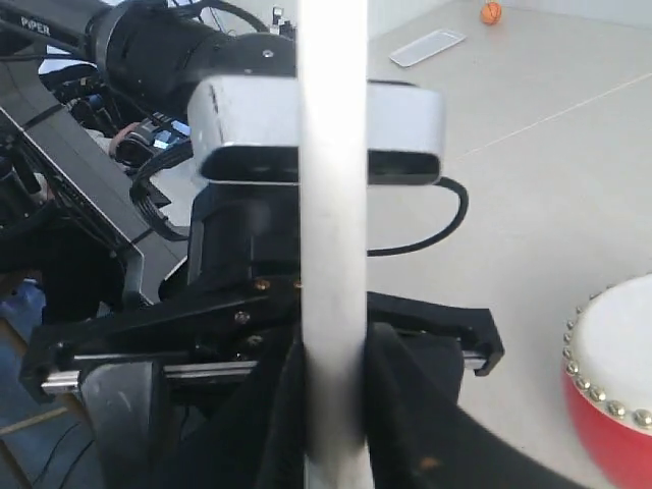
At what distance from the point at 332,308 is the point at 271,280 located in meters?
0.07

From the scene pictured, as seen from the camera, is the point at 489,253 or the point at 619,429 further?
the point at 489,253

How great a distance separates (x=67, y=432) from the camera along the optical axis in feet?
6.07

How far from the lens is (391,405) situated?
0.270ft

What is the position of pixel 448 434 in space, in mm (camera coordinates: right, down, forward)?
(18, 30, 73)

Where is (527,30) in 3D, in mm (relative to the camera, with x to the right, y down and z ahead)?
(457, -438, 1141)

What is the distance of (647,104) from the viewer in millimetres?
683

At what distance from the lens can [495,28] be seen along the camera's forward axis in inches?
49.34

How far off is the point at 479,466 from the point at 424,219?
625 mm

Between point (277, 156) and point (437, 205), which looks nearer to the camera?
point (277, 156)

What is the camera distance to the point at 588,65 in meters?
0.86

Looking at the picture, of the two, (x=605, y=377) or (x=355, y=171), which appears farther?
(x=605, y=377)

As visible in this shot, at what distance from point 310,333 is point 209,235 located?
0.346 ft

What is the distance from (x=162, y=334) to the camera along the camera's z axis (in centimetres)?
15.7

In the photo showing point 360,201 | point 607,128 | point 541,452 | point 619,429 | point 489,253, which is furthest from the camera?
point 607,128

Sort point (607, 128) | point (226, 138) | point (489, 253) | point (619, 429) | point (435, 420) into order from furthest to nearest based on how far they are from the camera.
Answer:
point (607, 128) > point (489, 253) > point (619, 429) > point (226, 138) > point (435, 420)

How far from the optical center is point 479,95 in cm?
94.9

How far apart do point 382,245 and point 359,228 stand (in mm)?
575

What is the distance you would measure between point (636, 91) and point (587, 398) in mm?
608

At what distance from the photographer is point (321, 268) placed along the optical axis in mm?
100

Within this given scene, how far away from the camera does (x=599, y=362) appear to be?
28.1cm

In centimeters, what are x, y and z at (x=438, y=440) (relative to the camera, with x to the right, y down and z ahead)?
(1.6, 3.0, 7.1)

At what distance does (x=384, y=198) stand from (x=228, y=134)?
0.62 meters
